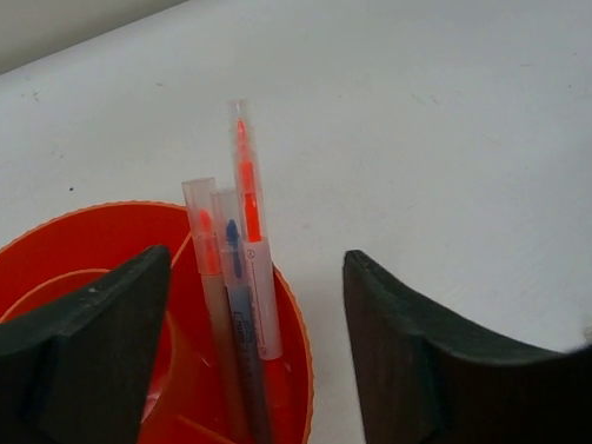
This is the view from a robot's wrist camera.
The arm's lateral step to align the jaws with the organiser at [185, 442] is twenty-five millimetres left.
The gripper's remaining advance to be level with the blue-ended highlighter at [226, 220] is twenty-seven millimetres.
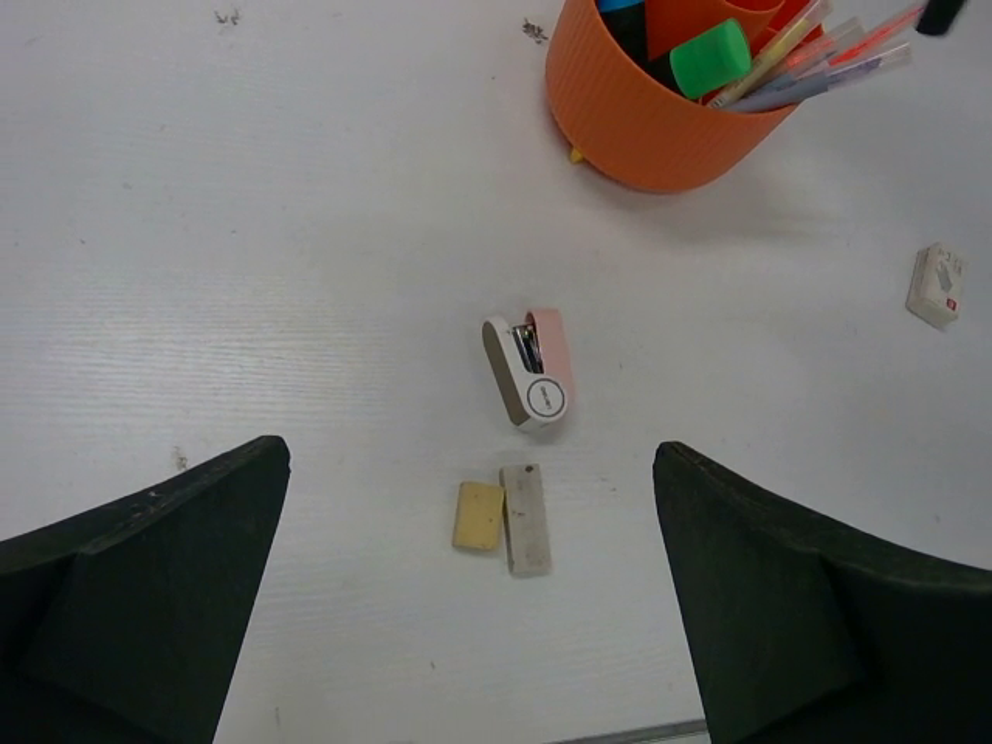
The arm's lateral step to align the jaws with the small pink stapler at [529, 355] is twenty-six millimetres right.
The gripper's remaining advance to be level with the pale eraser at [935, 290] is two hundred thirty-five millimetres.
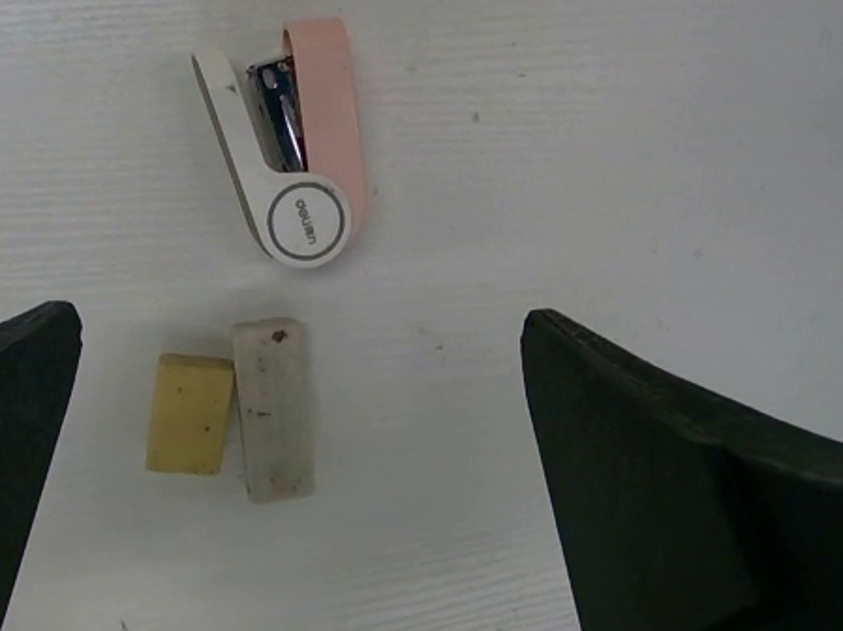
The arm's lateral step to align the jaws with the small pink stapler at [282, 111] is six millimetres left.
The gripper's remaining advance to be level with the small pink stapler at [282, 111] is sixty-nine millimetres.
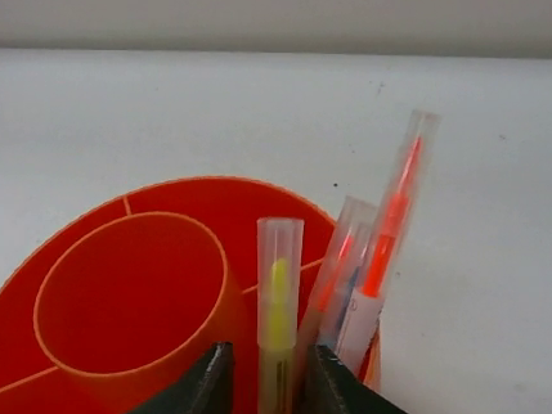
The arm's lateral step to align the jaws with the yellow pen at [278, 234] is three millimetres right.
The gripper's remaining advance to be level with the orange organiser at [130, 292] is thirty-six millimetres.
